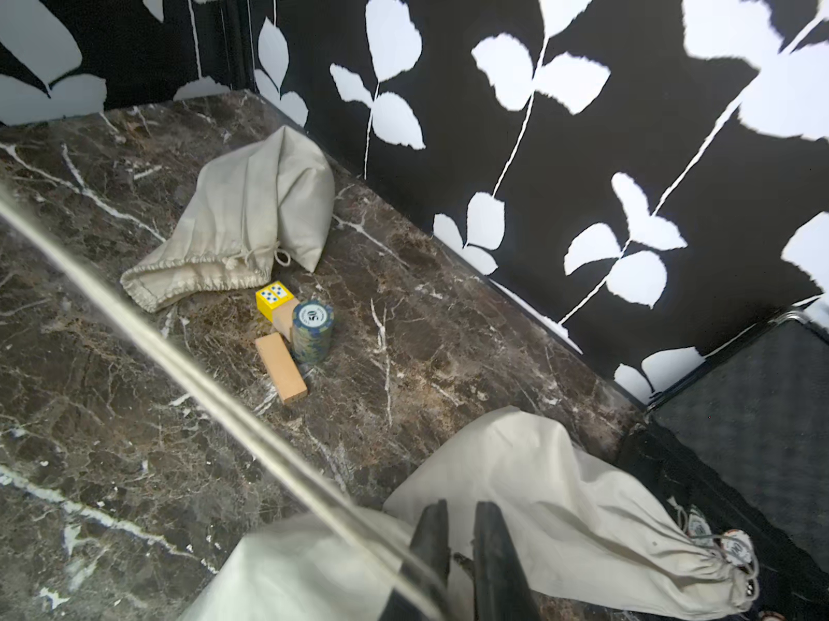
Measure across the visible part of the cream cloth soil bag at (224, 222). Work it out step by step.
Actual size ≈ 14.9 cm
Edges: (200, 172), (254, 286)
Apparent size = √((254 - 200)² + (286 - 172)²) = 126 px
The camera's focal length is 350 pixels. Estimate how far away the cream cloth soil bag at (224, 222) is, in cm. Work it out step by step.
Distance = focal length × actual size / apparent size = 350 × 14.9 / 126 = 41.4 cm
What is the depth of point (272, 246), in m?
0.384
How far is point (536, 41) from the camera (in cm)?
40.6
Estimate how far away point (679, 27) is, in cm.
33.8
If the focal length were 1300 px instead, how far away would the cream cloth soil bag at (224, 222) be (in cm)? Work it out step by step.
Distance = focal length × actual size / apparent size = 1300 × 14.9 / 126 = 153.7 cm
